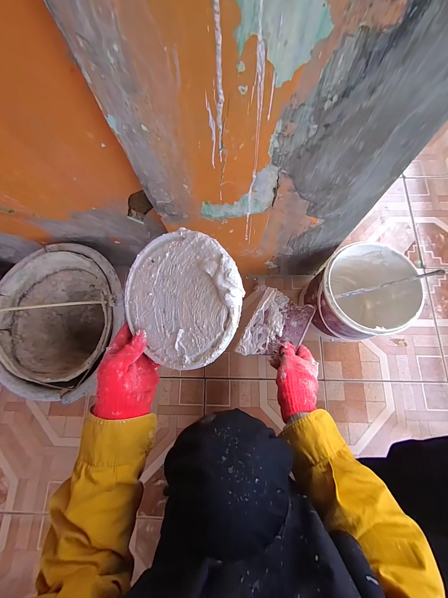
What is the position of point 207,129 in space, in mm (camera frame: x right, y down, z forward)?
(-17, -173, 233)

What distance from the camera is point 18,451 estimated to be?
1.814ft

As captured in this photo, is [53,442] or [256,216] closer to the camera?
[256,216]

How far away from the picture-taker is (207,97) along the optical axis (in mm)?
205

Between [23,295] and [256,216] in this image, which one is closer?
[256,216]

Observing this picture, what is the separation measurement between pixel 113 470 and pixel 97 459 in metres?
0.024

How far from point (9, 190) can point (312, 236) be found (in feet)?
1.753

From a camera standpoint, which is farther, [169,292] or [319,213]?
[319,213]

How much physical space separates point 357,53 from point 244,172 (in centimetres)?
13.8

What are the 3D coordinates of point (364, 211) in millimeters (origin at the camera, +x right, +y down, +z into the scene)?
(230, -143, 373)

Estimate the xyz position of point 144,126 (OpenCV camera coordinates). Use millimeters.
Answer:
(-80, -175, 231)

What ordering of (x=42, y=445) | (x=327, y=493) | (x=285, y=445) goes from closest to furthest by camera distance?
(x=285, y=445) → (x=327, y=493) → (x=42, y=445)

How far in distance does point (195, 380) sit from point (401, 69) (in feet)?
1.979

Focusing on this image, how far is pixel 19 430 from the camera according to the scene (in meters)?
0.558

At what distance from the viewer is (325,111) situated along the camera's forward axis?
21.9cm

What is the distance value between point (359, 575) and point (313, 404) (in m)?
0.183

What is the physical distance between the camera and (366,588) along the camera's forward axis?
0.192m

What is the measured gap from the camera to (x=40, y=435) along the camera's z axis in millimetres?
567

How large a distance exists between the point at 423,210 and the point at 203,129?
79.1cm

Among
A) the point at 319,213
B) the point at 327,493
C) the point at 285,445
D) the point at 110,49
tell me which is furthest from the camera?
the point at 319,213

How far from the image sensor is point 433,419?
1.777 feet

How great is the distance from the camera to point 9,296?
18.58 inches

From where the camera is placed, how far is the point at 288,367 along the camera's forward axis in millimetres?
393
